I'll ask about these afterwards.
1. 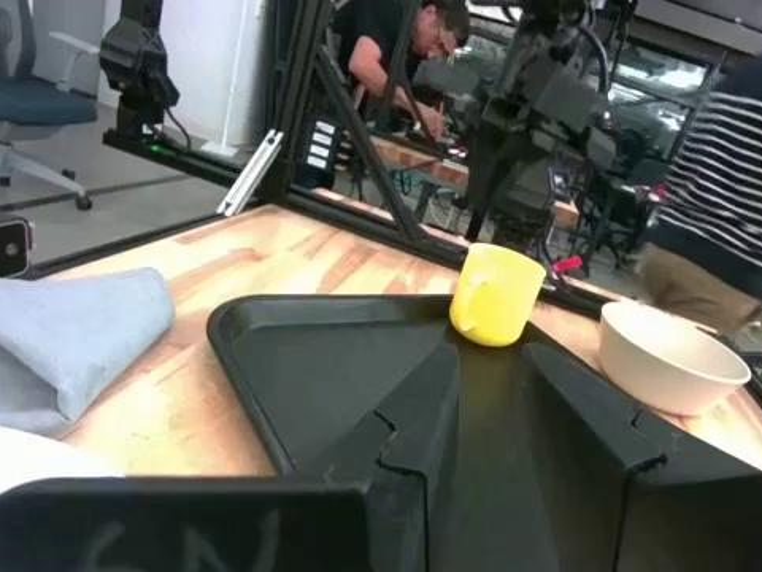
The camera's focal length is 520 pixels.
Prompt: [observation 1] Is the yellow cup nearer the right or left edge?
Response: right

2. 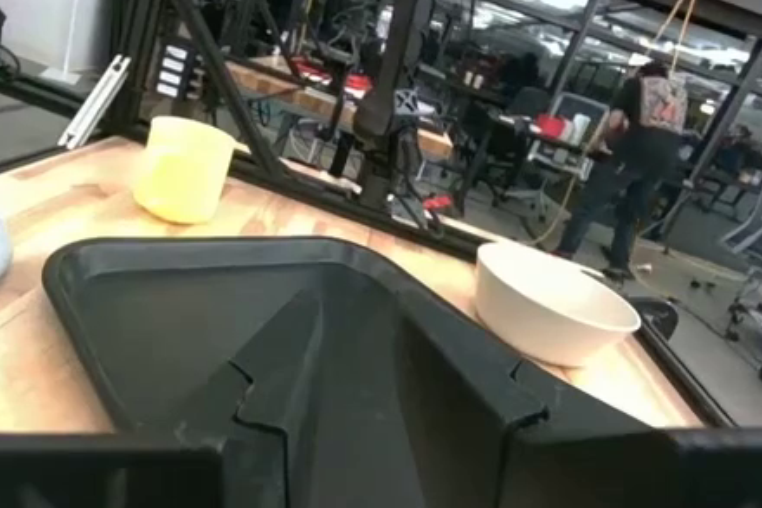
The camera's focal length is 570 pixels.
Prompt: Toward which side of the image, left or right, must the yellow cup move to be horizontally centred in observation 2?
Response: right

